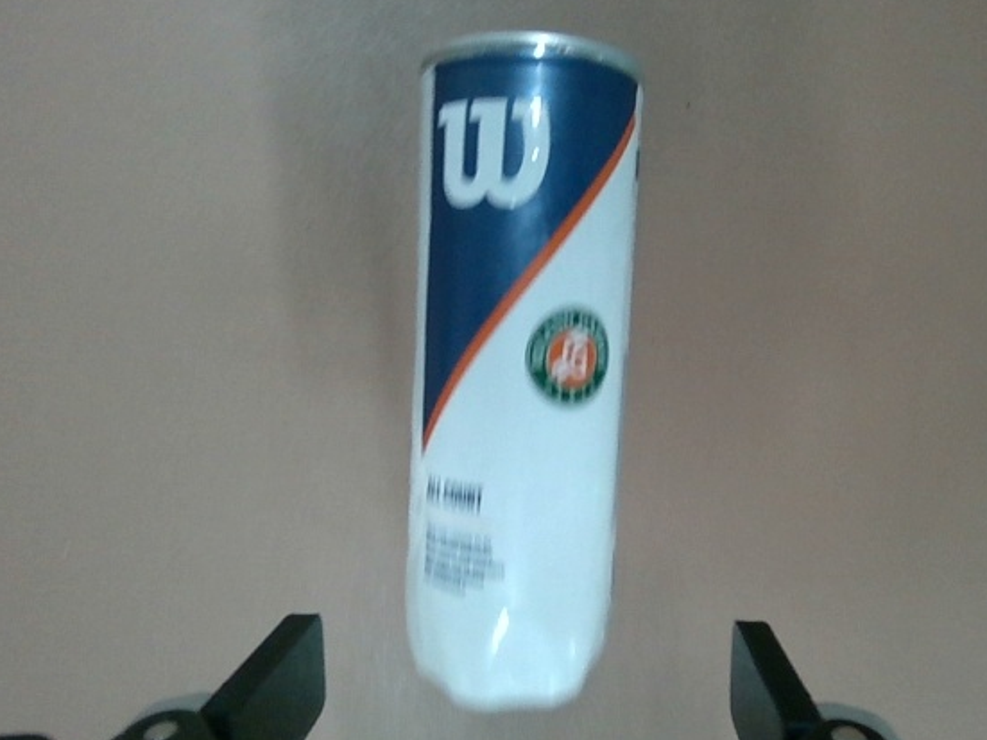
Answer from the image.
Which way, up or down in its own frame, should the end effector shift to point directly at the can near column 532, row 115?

up

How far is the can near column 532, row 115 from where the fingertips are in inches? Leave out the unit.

5.8

